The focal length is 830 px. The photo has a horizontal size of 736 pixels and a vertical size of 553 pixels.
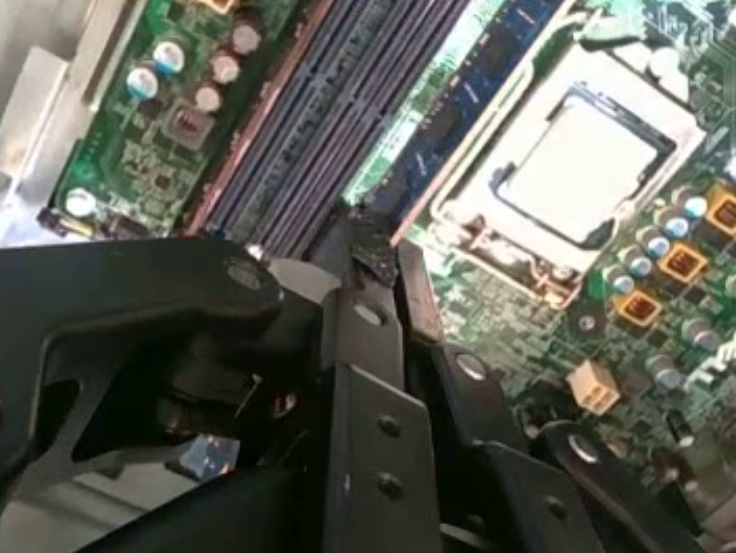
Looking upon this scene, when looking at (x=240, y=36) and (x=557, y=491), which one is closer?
(x=557, y=491)

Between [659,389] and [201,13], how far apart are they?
7.18 inches

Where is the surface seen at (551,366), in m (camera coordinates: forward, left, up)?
(0.266, -0.059, -0.029)

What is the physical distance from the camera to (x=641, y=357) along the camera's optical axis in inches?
10.42

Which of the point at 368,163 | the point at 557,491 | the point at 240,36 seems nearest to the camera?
the point at 557,491

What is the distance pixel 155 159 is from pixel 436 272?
0.287ft

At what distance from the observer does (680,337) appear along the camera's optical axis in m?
0.262

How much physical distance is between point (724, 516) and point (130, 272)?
230 millimetres

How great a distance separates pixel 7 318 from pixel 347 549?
0.132 ft

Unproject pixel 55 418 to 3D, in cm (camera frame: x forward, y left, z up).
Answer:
(9.0, 3.5, -1.6)

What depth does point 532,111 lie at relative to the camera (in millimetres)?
219

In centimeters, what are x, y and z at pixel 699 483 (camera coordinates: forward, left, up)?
(27.9, -11.2, -7.0)

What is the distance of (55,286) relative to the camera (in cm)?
8.9

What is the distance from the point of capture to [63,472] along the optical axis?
93 mm

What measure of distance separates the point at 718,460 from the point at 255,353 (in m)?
0.220

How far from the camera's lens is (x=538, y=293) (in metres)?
0.249

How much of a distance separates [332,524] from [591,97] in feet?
0.563

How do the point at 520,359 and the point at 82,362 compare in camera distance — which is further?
the point at 520,359

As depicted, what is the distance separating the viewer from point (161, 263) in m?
0.105

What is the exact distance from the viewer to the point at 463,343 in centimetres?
26.0

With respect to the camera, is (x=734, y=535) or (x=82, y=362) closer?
(x=82, y=362)

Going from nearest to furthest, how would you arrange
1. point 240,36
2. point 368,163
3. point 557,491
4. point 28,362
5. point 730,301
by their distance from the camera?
1. point 28,362
2. point 557,491
3. point 240,36
4. point 368,163
5. point 730,301

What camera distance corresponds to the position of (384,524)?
0.077 meters
